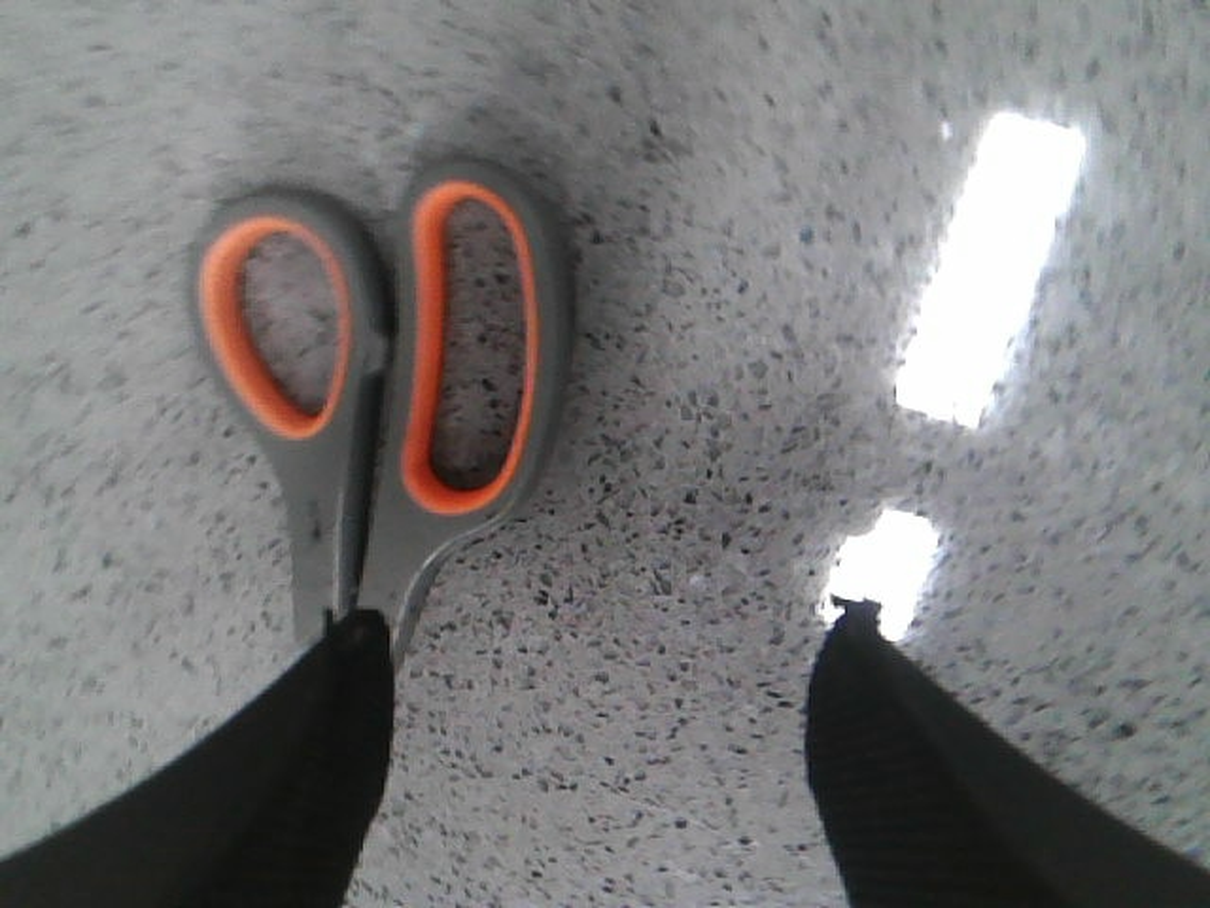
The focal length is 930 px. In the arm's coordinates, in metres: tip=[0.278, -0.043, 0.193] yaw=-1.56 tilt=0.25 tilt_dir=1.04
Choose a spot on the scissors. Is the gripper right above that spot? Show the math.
Scissors: at (375, 521)
Where the gripper would land: (679, 496)
Error right in the image ~ -0.061 m
Error up in the image ~ -0.008 m
Image right, in the arm's axes = (cos(yaw), sin(yaw)) = (cos(-1.56), sin(-1.56)) = (0.011, -1.000)
Image up, in the arm's axes = (-sin(yaw), cos(yaw)) = (1.000, 0.011)
Move = error right * image right + error up * image up = -0.061 * (0.011, -1.000) + (-0.008) * (1.000, 0.011) = (-0.009, 0.061) m
Goal = tip + move = (0.278, -0.043) + (-0.009, 0.061) = (0.269, 0.018) m
Distance to move = sqrt((-0.009)**2 + 0.061**2) = 0.062 m
Lined up (within 0.02 m)? 0.062 >= 0.02, so no
